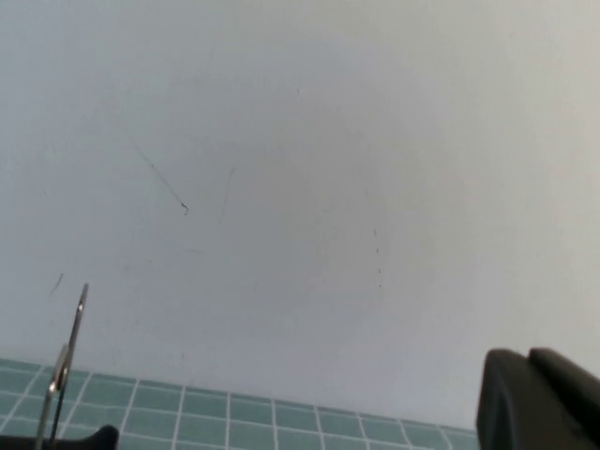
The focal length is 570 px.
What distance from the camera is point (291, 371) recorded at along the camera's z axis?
1.936 ft

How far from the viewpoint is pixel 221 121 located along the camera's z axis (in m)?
0.52

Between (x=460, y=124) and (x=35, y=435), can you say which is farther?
(x=460, y=124)

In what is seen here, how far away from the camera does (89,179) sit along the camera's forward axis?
0.52 meters

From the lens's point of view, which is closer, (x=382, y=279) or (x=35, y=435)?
(x=35, y=435)

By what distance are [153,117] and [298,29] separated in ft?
0.49

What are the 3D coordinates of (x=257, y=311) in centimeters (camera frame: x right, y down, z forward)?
(-4.1, 7.5, 56.9)

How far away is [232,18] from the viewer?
0.49 m

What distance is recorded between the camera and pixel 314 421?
569mm

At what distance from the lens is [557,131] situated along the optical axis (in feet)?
1.80

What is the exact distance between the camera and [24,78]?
0.49 metres

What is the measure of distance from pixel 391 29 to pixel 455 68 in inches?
2.73

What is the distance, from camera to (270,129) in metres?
0.52

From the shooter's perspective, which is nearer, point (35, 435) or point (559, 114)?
point (35, 435)

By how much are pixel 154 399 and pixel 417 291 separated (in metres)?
0.28

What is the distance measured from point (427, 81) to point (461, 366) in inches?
11.71

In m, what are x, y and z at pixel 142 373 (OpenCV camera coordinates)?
(-0.157, 0.137, 0.574)

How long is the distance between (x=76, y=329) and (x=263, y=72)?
30.3 centimetres

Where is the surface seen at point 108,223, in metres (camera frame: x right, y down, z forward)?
(-0.177, -0.013, 0.532)

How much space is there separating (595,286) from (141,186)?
1.542ft

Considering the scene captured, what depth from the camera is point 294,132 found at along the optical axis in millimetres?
524
